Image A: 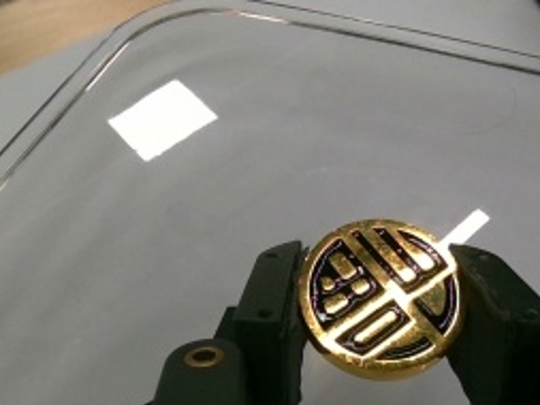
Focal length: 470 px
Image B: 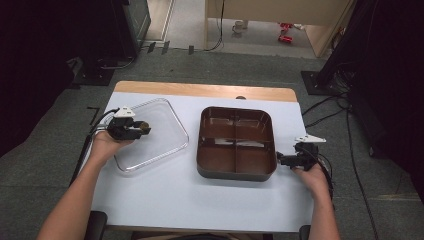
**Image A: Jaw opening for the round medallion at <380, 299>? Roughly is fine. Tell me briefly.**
3 cm or so.

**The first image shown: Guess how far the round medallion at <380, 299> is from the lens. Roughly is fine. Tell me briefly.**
Around 9 cm.

